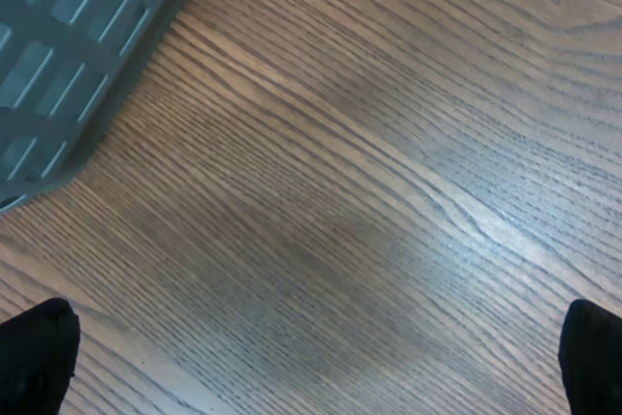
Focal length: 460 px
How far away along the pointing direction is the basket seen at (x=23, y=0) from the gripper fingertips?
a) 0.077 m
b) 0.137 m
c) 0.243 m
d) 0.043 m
a
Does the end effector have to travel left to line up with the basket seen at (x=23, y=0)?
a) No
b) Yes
b
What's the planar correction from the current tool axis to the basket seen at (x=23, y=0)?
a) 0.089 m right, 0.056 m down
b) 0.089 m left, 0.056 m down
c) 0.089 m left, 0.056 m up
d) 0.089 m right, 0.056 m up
c
